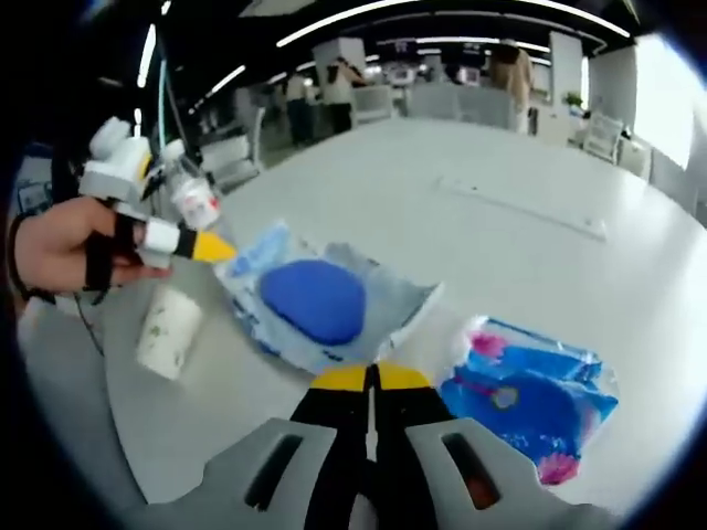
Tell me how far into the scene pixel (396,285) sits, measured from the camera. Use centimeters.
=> 19.3
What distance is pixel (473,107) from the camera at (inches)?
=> 28.3
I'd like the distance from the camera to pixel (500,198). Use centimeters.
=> 29.3
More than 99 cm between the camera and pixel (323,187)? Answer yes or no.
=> no
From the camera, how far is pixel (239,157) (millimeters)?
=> 1550
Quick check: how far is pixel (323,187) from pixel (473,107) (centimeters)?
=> 77.1
